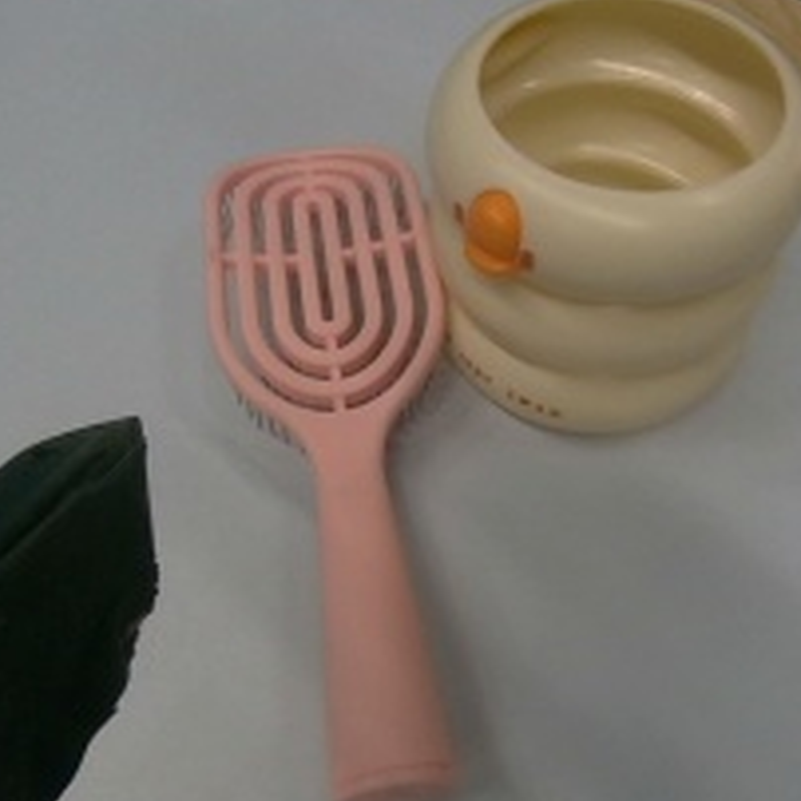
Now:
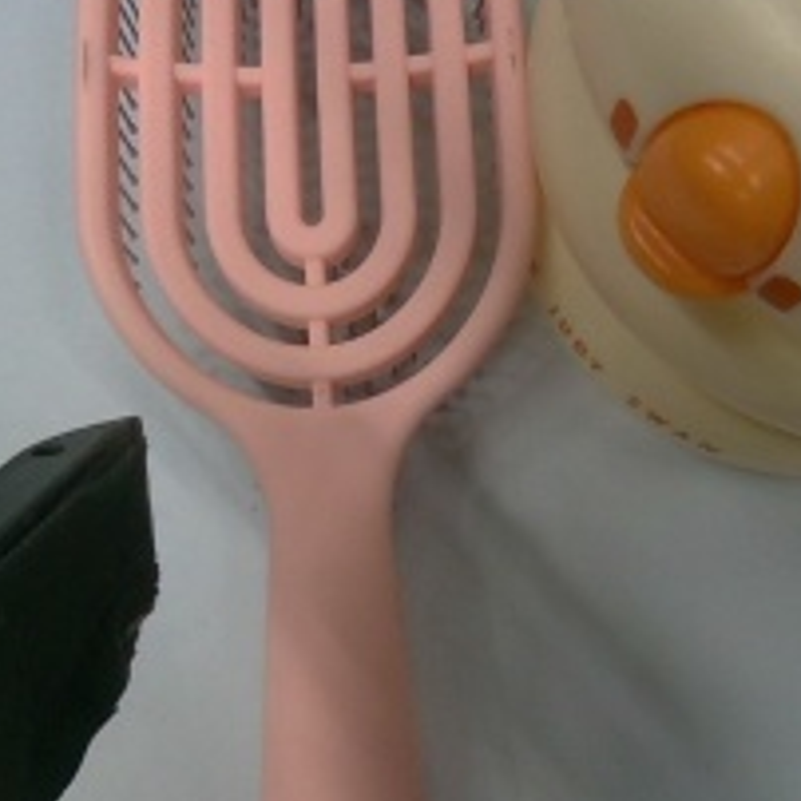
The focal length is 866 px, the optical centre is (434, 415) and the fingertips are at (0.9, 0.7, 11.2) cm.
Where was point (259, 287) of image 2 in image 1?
[303, 353]
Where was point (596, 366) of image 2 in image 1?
[487, 379]
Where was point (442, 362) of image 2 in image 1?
[403, 380]
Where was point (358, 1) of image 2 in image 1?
[343, 223]
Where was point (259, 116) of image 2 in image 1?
[297, 278]
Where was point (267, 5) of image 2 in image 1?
[298, 228]
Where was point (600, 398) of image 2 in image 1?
[498, 414]
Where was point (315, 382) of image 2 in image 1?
[335, 398]
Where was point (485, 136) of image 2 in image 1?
[414, 273]
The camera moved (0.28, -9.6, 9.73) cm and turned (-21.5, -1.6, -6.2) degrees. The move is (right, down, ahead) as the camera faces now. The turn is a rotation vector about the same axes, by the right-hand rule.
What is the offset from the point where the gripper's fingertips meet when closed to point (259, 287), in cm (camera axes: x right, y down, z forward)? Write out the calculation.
Match in image 1: (303, 353)
Lens distortion: small
With the camera's turn undone = (303, 353) rotated by (21.5, 1.6, 6.2) degrees = (342, -13)
Parallax in y = -13 - 287 = -300 px
Pixels from centre = -13 - 415 = -428 px
Depth = (focal length * move down - pixels from centre * move ahead) / parallax = (866 * (-9.6) - (-428) * 9.73) / (-300) = (-8313.6 - (-4164.44)) / (-300) = -4149.16 / (-300) = 13.8 cm
Right of the camera = (x - centre x) * depth / focal length = (259 - 434) * 13.8 / 866 = -2.8 cm
Down from the camera = (y - centre y) * depth / focal length = (287 - 415) * 13.8 / 866 = -2.0 cm
From the fingertips = (right, down, depth) - fingertips = (-2.8, -2.0, 13.8) - (0.9, 0.7, 11.2) = (-3.7, -2.7, 2.6) cm
Between the fingers? no
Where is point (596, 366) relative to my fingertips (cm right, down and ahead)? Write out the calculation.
Match in image 1: (487, 379)
Lens distortion: small
With the camera's turn undone = (487, 379) rotated by (21.5, 1.6, 6.2) degrees = (540, 40)
Parallax in y = 40 - 366 = -326 px
Pixels from centre = 40 - 415 = -375 px
Depth = (focal length * move down - pixels from centre * move ahead) / parallax = (866 * (-9.6) - (-375) * 9.73) / (-326) = (-8313.6 - (-3648.75)) / (-326) = -4664.85 / (-326) = 14.3 cm
Right of the camera = (x - centre x) * depth / focal length = (596 - 434) * 14.3 / 866 = 2.7 cm
Down from the camera = (y - centre y) * depth / focal length = (366 - 415) * 14.3 / 866 = -0.8 cm
From the fingertips = (right, down, depth) - fingertips = (2.7, -0.8, 14.3) - (0.9, 0.7, 11.2) = (1.8, -1.5, 3.1) cm
Between the fingers? no
